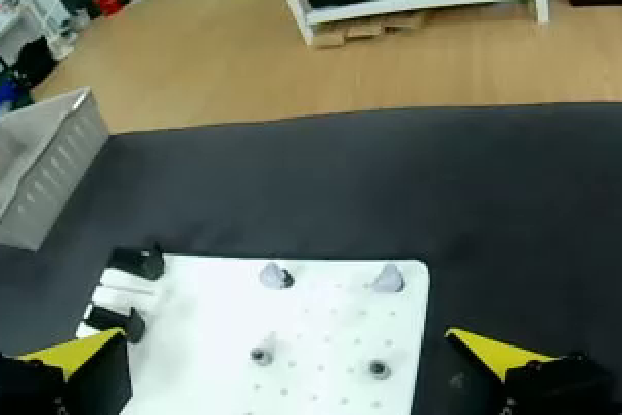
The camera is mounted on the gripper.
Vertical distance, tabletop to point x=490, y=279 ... 0.0 cm
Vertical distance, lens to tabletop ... 26.3 cm
